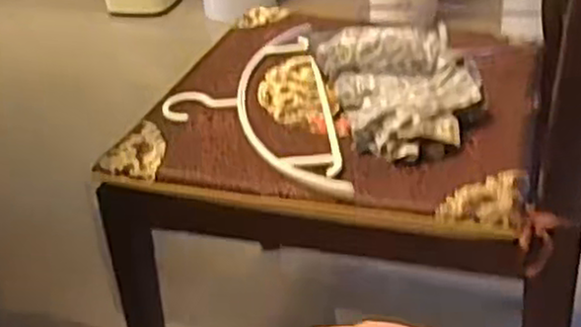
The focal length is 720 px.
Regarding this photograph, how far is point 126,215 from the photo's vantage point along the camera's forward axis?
81.5cm

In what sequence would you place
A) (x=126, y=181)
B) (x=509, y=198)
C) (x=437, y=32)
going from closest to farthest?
(x=509, y=198) < (x=126, y=181) < (x=437, y=32)

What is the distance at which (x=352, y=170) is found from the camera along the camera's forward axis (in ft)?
2.39

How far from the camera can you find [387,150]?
734mm

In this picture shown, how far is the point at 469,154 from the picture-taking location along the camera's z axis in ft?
2.42

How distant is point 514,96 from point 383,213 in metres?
0.24

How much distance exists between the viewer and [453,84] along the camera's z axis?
0.77 metres

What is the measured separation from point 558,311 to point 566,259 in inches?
2.34

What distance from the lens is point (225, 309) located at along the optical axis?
144.1cm

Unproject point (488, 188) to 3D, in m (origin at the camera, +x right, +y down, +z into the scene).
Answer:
(0.187, 0.023, 0.689)

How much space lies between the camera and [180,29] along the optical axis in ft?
7.81

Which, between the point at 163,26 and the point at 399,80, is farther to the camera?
the point at 163,26

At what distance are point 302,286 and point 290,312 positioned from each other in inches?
2.06

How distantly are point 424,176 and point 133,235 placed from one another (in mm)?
343

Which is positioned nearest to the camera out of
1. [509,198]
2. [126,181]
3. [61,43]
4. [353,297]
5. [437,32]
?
[509,198]

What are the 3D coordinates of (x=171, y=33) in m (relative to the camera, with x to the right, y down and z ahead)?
(-0.396, -0.432, 2.358)

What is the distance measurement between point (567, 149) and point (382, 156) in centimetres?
19.0

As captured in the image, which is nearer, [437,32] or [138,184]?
[138,184]

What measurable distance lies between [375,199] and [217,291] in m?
0.84

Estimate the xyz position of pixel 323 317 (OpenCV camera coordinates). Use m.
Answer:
(0.059, 0.280, 1.305)

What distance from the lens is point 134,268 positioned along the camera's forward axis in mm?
842

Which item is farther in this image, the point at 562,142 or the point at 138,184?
the point at 138,184

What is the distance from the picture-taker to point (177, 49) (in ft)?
7.60
